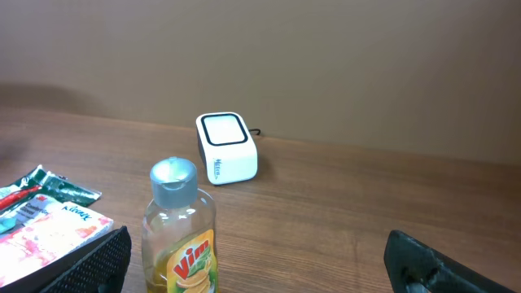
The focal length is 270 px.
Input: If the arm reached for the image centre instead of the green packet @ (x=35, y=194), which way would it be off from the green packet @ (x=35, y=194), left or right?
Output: right
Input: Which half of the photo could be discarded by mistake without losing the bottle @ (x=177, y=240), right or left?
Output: right
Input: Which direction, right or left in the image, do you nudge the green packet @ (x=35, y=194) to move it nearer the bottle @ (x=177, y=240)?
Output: right
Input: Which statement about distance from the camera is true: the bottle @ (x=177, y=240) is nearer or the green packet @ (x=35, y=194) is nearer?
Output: the bottle is nearer
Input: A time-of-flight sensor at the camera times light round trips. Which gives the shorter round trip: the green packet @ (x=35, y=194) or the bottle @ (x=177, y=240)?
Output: the bottle
